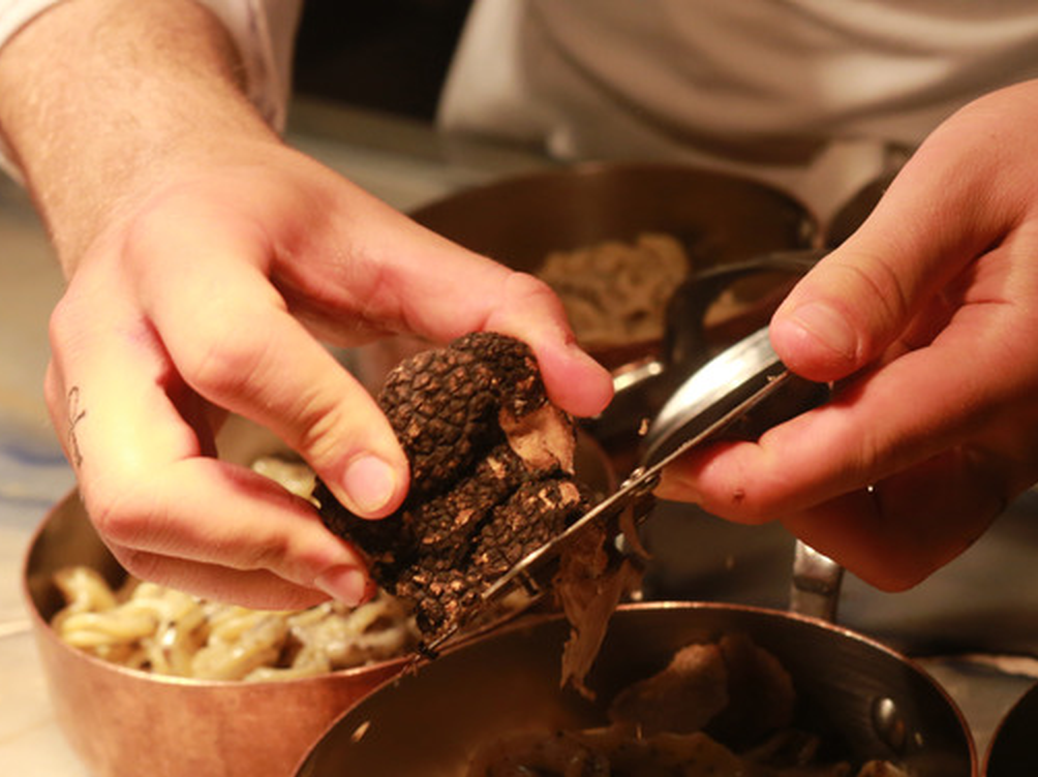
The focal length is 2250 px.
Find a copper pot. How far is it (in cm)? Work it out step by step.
Location: (627, 215)
Edges: (412, 211), (817, 236)
Size in pixels = √((817 − 412)² + (236 − 211)²) = 406 px
Physical size ≈ 15.6 cm
Depth = focal length × physical size ÷ size in pixels = 2250 × 15.6 ÷ 406 = 86.5 cm
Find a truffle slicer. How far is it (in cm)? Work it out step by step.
Location: (668, 439)
Edges: (437, 645), (780, 360)
Size in pixels = √((780 − 437)² + (645 − 360)²) = 446 px
Physical size ≈ 10.9 cm
Depth = focal length × physical size ÷ size in pixels = 2250 × 10.9 ÷ 446 = 55.0 cm
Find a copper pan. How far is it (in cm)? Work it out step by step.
Location: (187, 716)
Edges: (54, 703), (613, 480)
Size in pixels = √((613 − 54)² + (703 − 480)²) = 602 px
Physical size ≈ 16.8 cm
Depth = focal length × physical size ÷ size in pixels = 2250 × 16.8 ÷ 602 = 62.8 cm
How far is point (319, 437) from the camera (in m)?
0.543
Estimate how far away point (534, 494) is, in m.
0.550
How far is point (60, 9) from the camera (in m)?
0.718
